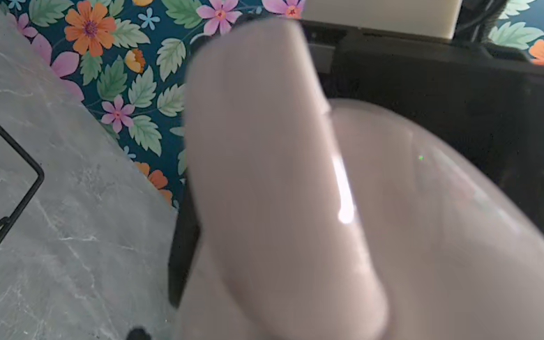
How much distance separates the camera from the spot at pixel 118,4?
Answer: ~0.699 m
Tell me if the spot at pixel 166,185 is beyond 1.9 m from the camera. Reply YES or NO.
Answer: NO
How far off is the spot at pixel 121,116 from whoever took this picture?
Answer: ~0.774 m
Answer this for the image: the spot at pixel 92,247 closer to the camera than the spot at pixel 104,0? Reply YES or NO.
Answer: YES
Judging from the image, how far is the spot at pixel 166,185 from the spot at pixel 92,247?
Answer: ~0.279 m
